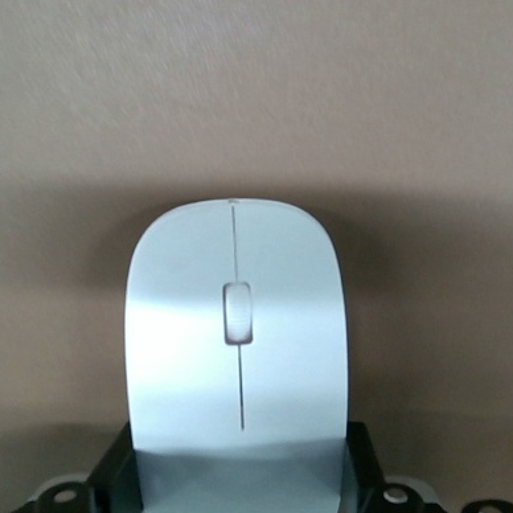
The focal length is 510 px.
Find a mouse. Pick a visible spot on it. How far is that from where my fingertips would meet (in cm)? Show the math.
Where the fingertips would meet: pixel (244, 448), depth ≈ 16.4 cm
Mouse: pixel (238, 360), depth ≈ 13.1 cm
Forward = object depth − fingertip depth = 13.1 − 16.4 = -3.3 cm
Right of the fingertips ≈ 0.1 cm
Down from the fingertips ≈ -3.5 cm
Straight-line distance = √(forward² + right² + down²) = √((-3.3)² + 0.1² + (-3.5)²) = 4.8 cm
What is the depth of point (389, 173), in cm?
14.3
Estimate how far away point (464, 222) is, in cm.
14.9
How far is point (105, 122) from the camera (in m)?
0.131
